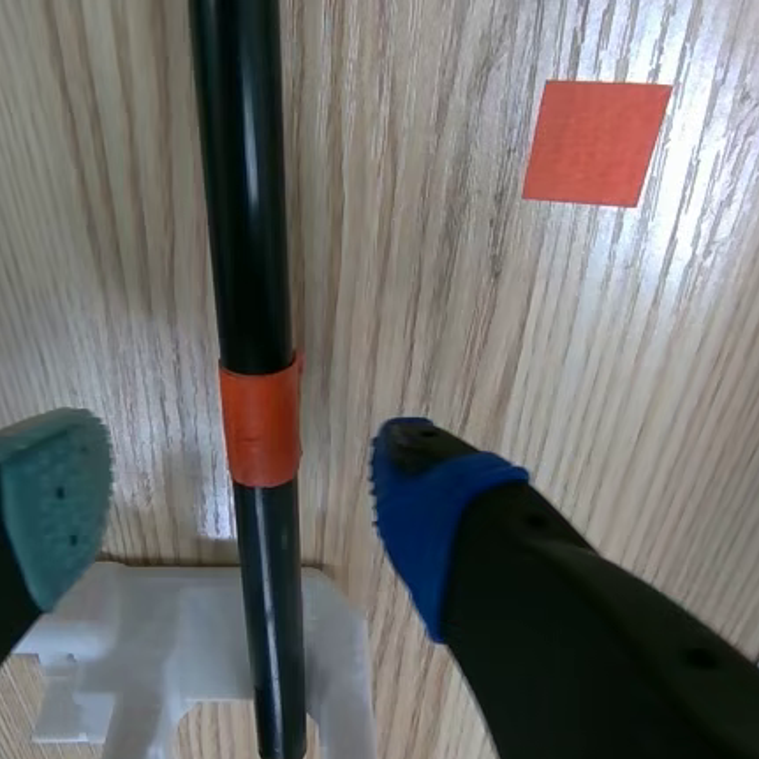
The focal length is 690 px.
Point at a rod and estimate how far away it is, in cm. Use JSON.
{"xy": [242, 213], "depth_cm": 9.7}
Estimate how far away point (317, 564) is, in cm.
17.3
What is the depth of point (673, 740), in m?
0.061
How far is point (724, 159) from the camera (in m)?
0.112
